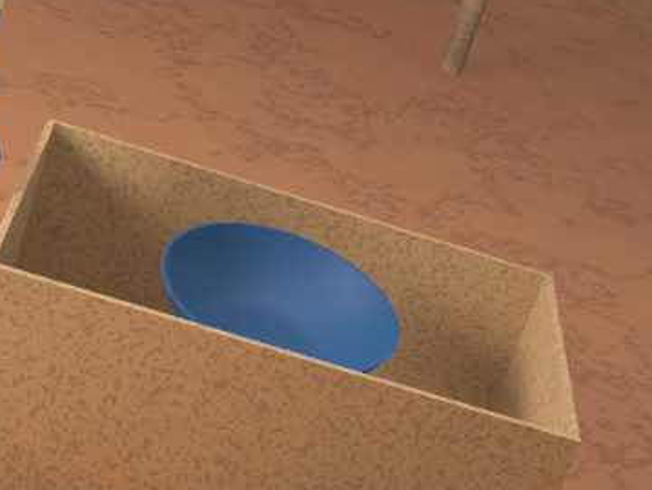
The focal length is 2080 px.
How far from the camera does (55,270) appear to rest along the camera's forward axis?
1525 mm

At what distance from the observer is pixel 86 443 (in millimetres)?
1291

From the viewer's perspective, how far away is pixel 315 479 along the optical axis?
4.252 ft

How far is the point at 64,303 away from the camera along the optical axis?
1254 mm

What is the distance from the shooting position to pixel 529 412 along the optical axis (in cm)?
142.7

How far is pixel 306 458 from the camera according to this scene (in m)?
1.29

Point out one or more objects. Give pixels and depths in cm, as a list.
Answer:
- bowl (279,292): 142.5 cm

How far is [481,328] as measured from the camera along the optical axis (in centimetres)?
153.2

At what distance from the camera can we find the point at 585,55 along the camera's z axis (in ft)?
9.03
